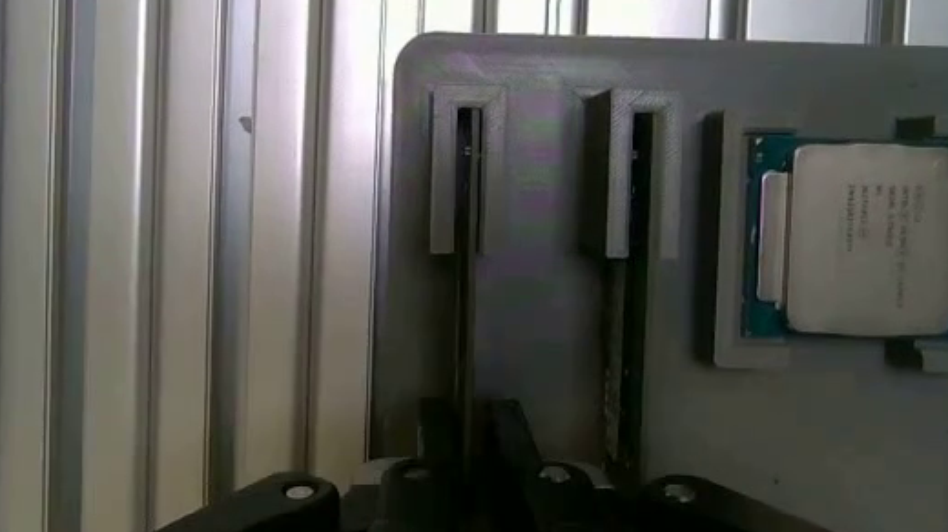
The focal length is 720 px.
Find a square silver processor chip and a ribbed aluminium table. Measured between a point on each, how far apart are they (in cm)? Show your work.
Square silver processor chip: at (863, 239), depth ~ 15.7 cm
Ribbed aluminium table: at (110, 212), depth ~ 18.0 cm
Offset in the image plane ~ 17.5 cm
Depth offset = 18.0 - 15.7 = 2.3 cm
Straight-line distance = sqrt(offset in the image plane**2 + depth offset**2) = sqrt(17.5**2 + 2.3**2) = 17.7 cm
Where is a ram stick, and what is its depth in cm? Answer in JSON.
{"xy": [463, 232], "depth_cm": 15.0}
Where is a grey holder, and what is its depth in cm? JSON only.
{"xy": [855, 469], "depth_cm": 17.1}
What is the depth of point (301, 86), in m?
0.179
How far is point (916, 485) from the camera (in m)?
0.172
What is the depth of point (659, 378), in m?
0.171
